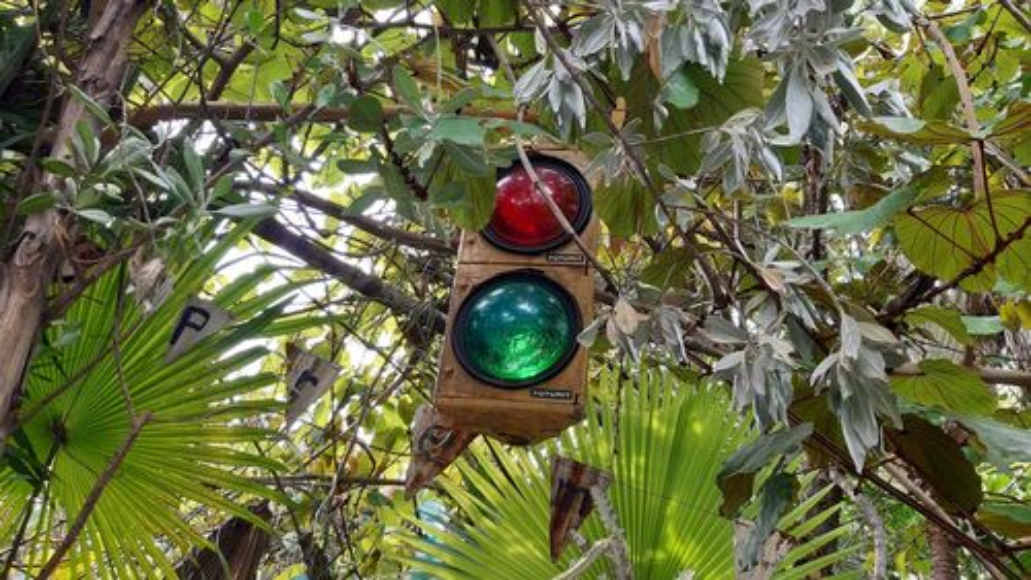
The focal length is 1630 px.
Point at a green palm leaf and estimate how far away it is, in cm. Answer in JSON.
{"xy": [644, 488], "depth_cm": 332.4}
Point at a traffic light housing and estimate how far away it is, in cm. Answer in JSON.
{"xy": [522, 310], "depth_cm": 264.6}
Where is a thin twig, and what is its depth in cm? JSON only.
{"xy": [963, 102], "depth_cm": 262.7}
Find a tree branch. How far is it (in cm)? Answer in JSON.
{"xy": [269, 114], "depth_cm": 327.5}
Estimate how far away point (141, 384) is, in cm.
309.3
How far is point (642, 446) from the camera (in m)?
3.373
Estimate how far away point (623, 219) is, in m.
3.033
